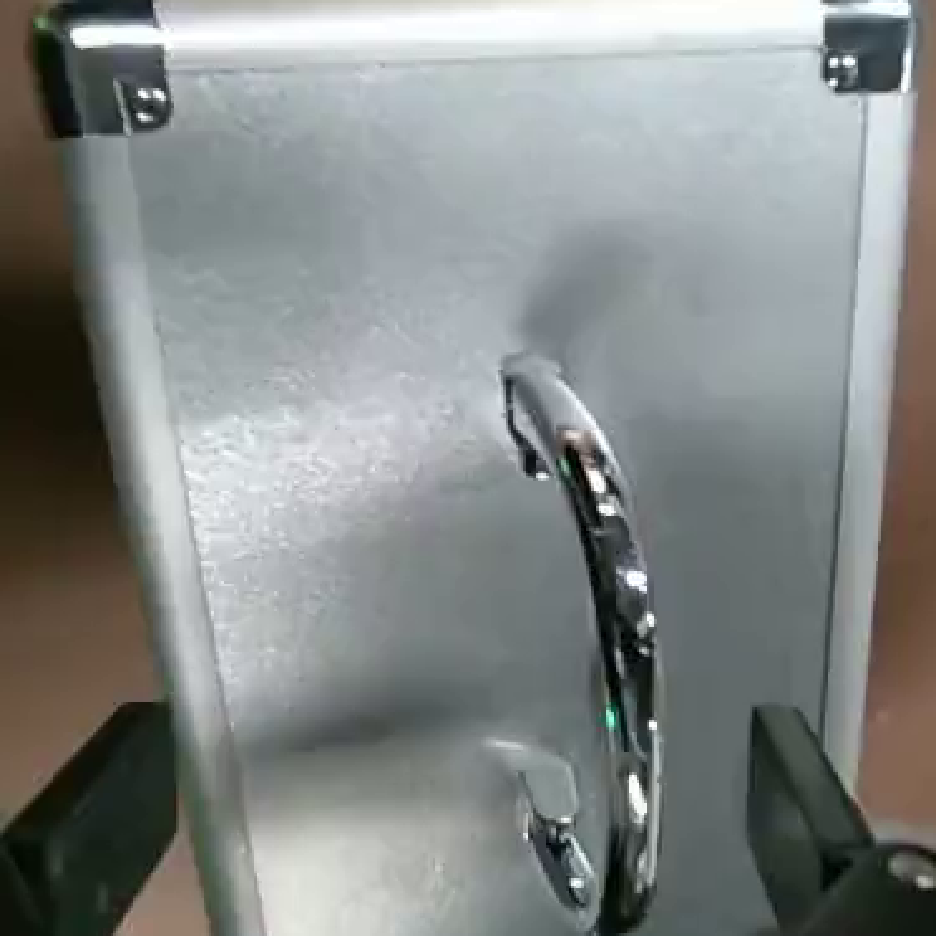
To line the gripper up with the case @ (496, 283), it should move 0.1in right and 2.7in up.
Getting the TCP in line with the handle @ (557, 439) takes 0.6in right and 1.7in up.
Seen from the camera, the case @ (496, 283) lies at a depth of 6.9in.
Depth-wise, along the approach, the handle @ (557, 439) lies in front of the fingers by 0.5in.
